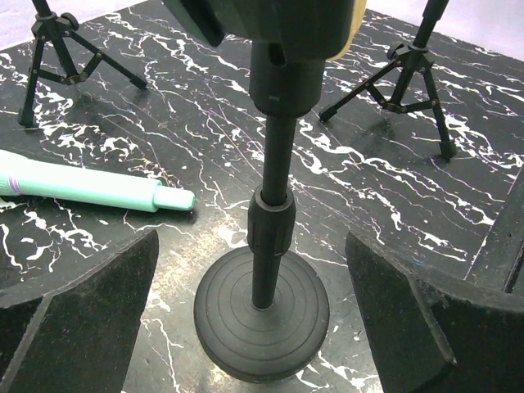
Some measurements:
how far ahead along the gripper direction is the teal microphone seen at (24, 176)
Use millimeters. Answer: Around 129 millimeters
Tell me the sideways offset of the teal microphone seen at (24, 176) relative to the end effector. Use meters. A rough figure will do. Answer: Left by 0.22 meters
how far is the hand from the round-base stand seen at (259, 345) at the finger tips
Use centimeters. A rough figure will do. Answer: Around 13 centimeters
